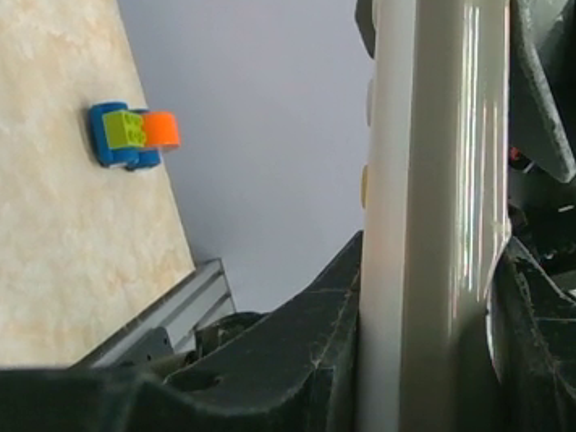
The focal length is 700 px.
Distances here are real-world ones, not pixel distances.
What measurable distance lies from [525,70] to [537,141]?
0.085 ft

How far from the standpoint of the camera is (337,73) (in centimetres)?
82.8

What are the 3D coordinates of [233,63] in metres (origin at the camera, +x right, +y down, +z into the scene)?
(-0.061, -0.181, 0.849)

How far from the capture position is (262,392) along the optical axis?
72mm

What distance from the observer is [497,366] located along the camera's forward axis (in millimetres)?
107

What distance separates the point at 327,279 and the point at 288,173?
750 millimetres

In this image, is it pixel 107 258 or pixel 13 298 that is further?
pixel 107 258

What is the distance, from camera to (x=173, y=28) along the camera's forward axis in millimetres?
854

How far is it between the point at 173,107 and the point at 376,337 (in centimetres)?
80.4

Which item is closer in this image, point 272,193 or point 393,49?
point 393,49

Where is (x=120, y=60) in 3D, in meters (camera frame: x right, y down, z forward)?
(-0.171, -0.164, 0.774)

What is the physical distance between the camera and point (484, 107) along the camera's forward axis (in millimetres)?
103

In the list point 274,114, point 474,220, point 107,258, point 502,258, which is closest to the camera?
point 474,220

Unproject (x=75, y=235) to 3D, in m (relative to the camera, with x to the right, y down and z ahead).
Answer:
(-0.167, 0.014, 0.616)

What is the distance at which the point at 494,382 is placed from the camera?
0.322 ft

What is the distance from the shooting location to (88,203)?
0.646m

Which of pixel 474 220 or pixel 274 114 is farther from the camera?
pixel 274 114

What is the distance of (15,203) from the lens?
0.547 meters

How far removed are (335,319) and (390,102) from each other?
3.2 centimetres

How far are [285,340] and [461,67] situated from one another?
4.6 cm

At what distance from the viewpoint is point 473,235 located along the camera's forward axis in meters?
0.099

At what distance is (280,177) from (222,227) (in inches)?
3.75

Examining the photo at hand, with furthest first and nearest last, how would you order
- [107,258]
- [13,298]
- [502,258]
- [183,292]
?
[183,292] > [107,258] > [13,298] > [502,258]
